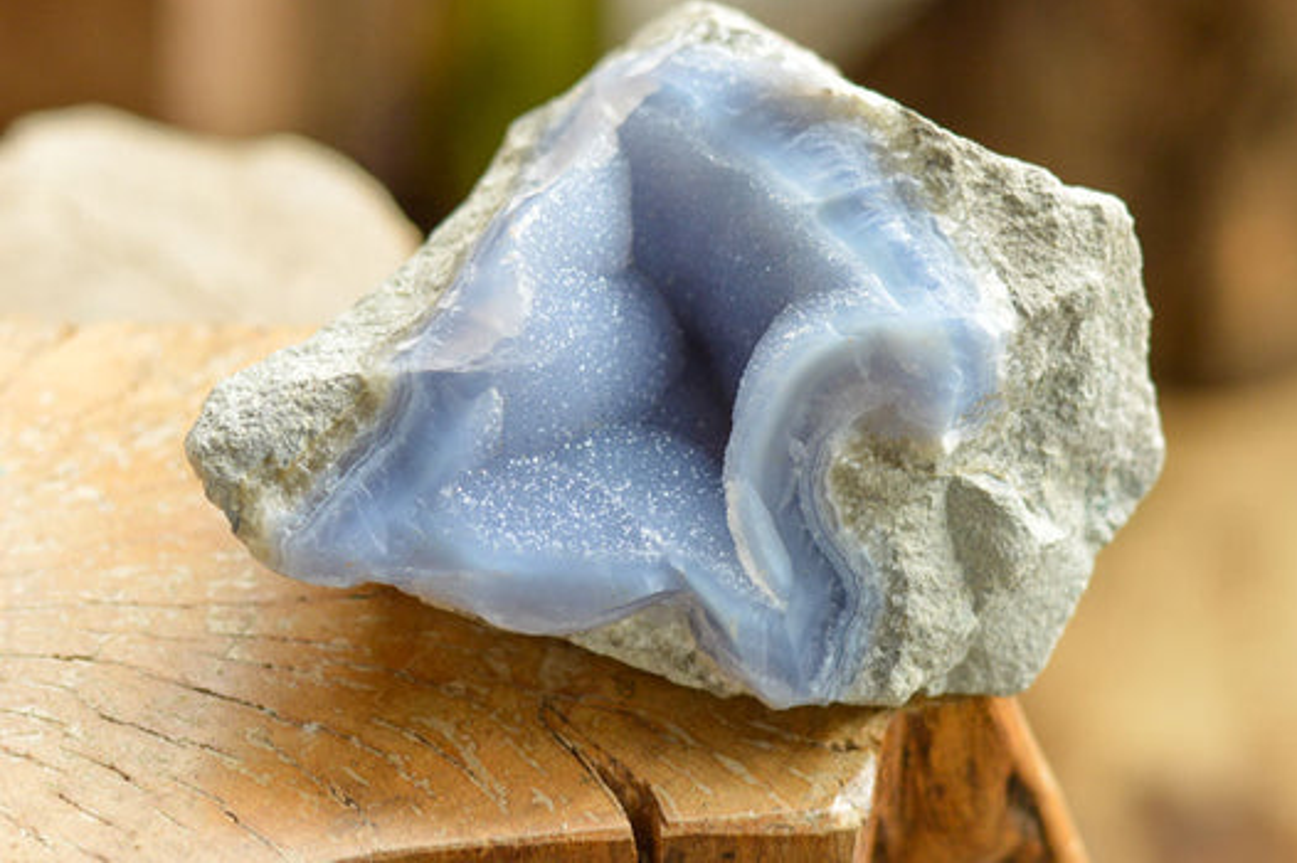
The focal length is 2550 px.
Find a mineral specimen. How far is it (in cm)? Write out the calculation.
Position in the image: (728, 388)
Edge pixels: (196, 425), (1142, 373)
Size in the image = sqrt((1142 - 196)**2 + (425 - 373)**2) = 947 px
True size ~ 10.0 cm
Depth = focal length * true size / size in the image = 2550 * 10.0 / 947 = 26.9 cm
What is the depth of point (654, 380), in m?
0.277
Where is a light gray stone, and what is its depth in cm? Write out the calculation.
Position in the image: (891, 491)
Edge pixels: (218, 388), (1157, 425)
Size in the image = sqrt((1157 - 218)**2 + (425 - 388)**2) = 940 px
True size ~ 10.0 cm
Depth = focal length * true size / size in the image = 2550 * 10.0 / 940 = 27.1 cm
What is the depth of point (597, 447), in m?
0.271
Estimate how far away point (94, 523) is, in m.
0.291
